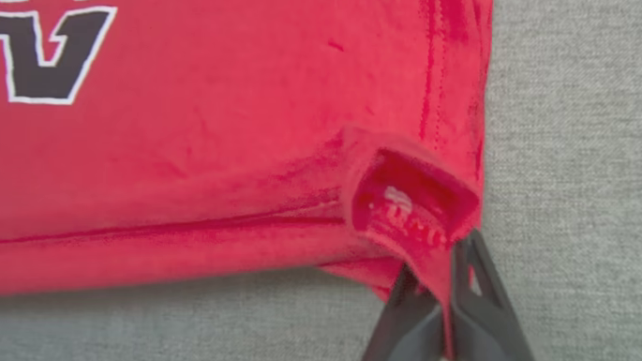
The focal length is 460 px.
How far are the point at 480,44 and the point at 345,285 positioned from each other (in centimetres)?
8.4

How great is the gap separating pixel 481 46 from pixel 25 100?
0.584ft

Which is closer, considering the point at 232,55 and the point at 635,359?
the point at 635,359

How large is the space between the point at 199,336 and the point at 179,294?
1.6cm

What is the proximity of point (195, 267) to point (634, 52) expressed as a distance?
14.8cm

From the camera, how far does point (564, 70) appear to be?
125 mm

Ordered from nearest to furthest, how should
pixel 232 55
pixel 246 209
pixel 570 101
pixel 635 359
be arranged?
pixel 635 359
pixel 570 101
pixel 246 209
pixel 232 55

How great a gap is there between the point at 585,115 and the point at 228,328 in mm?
125

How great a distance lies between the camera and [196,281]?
163 millimetres

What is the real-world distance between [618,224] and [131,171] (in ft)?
0.515

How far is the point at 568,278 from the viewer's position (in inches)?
4.39

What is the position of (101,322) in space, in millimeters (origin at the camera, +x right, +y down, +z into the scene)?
(-73, 48, 175)

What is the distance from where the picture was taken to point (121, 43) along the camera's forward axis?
19.8 cm

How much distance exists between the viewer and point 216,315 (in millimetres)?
154

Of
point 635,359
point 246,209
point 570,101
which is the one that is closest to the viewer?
point 635,359

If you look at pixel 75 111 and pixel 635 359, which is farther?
pixel 75 111

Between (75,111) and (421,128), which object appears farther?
(75,111)

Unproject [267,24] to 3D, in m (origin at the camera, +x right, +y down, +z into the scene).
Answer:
(-0.018, -0.055, 0.174)

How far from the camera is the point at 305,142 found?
0.150 meters

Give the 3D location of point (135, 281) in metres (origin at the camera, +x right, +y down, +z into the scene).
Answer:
(-0.058, 0.033, 0.164)

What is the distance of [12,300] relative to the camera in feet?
0.650

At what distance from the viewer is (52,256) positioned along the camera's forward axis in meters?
0.180

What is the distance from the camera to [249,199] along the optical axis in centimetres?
14.7
